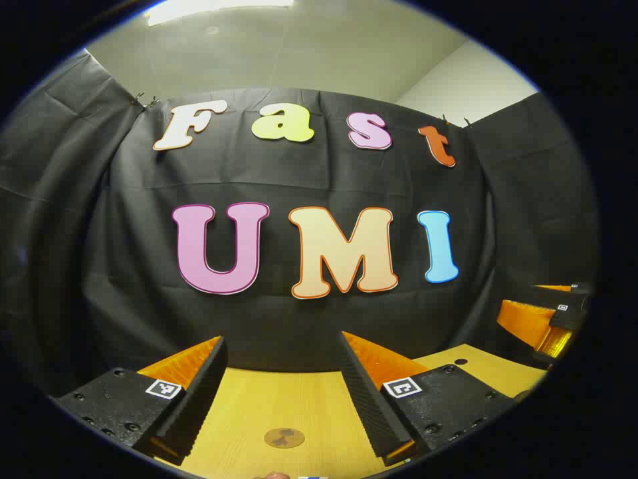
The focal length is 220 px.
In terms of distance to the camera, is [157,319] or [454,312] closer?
[157,319]

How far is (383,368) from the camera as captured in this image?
0.09 m

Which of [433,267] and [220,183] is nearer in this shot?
[220,183]

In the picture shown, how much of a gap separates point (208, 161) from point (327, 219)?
17.88 inches

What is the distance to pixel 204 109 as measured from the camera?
65.5cm

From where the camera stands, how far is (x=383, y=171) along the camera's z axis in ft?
2.34

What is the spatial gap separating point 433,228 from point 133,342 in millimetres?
1126

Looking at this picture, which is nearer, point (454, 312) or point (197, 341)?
point (197, 341)

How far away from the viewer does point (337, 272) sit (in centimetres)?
61.4

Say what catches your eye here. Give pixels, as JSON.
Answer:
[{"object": "wooden desktop", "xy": [256, 412]}, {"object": "round brown coaster", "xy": [284, 437]}]

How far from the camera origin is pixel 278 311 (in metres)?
0.57

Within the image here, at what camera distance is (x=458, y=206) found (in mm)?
742

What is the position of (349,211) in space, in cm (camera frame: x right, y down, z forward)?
(9.7, -9.9, 65.1)

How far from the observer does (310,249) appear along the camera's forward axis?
60.5cm

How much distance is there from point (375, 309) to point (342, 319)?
4.34 inches

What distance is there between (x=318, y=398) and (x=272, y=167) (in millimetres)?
775

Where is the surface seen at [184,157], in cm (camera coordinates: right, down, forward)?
(-45.4, -33.4, 58.1)

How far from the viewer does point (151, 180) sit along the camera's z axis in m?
0.54
